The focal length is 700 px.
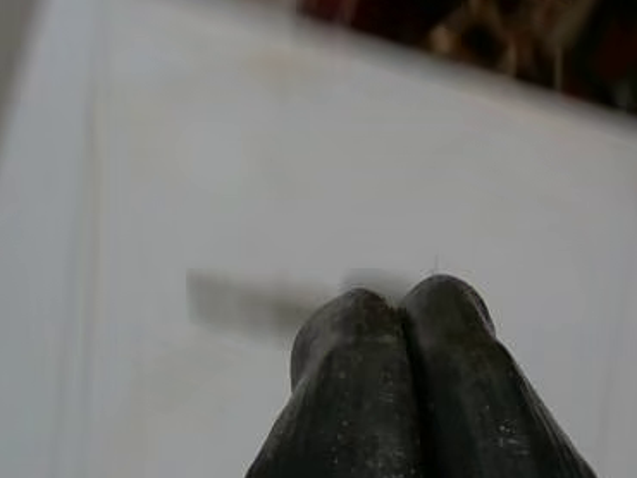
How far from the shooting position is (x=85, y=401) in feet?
0.478

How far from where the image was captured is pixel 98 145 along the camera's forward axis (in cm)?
24.0

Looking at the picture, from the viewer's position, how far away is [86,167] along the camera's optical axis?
8.85 inches

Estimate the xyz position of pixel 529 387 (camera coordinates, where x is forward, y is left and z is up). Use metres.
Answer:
(0.070, -0.022, -0.015)

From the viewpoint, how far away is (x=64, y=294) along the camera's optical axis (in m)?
0.172

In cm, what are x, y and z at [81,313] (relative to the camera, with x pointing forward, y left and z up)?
(16.8, 5.7, -1.8)

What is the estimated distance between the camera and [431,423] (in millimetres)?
66

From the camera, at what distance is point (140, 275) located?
186mm

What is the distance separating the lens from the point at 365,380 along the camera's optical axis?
67mm

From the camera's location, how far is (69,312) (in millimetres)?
167

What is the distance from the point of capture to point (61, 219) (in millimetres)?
198

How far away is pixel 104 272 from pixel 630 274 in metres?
0.226

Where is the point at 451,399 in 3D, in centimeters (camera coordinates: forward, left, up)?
(6.7, -1.3, -1.6)
